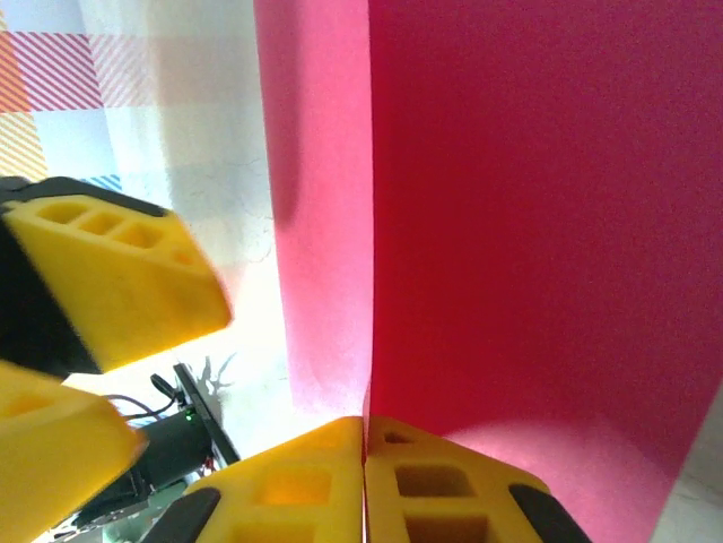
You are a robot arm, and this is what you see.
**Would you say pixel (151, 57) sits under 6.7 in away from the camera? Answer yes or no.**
No.

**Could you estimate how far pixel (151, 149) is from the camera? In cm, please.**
36.9 cm.

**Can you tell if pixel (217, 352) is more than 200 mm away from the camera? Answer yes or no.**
Yes.

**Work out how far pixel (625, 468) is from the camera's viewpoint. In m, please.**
0.087 m.

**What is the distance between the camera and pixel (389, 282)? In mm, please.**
135 mm.

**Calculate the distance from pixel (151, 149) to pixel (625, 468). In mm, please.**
387 mm.

